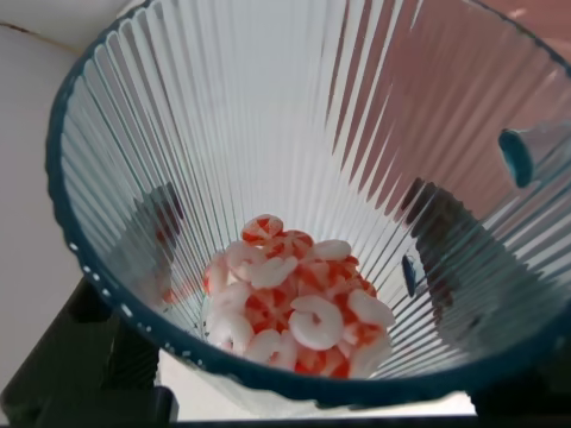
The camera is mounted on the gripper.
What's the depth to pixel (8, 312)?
Roughly 29.3 centimeters from the viewpoint.
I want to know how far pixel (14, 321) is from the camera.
Close to 29.4 centimeters.
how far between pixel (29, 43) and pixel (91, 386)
Just about 46.7 centimeters.
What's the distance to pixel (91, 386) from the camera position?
I'd estimate 6.2 centimeters.
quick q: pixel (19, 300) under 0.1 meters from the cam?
No.
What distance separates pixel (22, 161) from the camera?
34.5 centimeters.
